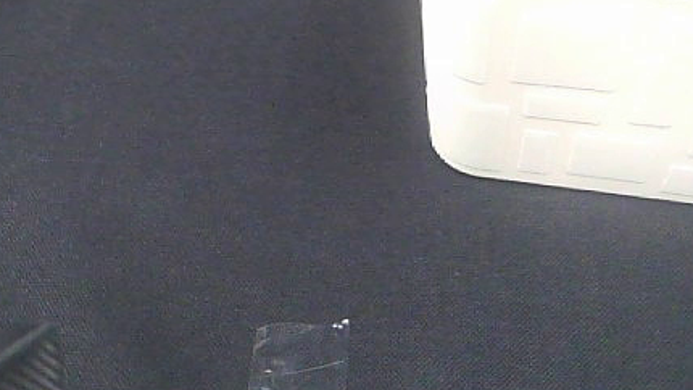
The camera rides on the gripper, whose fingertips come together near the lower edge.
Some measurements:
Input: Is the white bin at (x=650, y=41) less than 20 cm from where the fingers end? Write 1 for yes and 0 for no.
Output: 0
